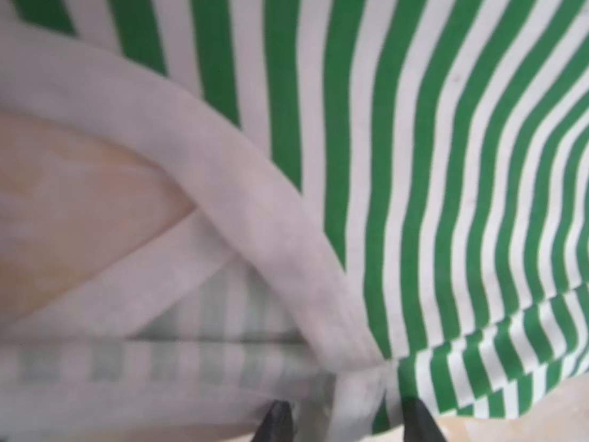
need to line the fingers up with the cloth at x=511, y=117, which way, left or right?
right
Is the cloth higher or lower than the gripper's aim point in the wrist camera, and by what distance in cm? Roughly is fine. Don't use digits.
up seven centimetres
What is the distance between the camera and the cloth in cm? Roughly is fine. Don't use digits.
eight centimetres
